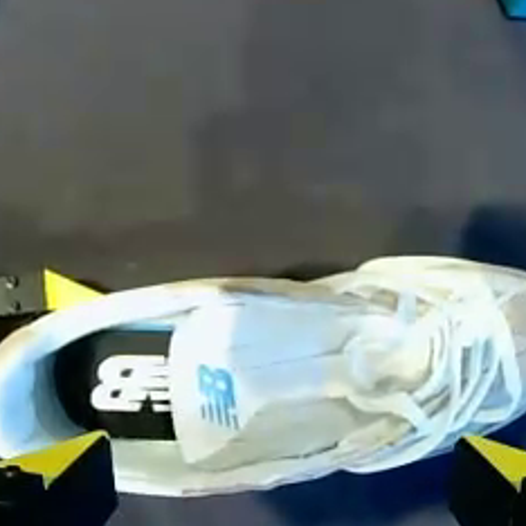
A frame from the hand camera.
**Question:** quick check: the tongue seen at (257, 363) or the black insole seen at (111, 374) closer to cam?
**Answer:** the tongue

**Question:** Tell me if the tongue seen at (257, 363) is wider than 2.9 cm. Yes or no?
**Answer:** yes

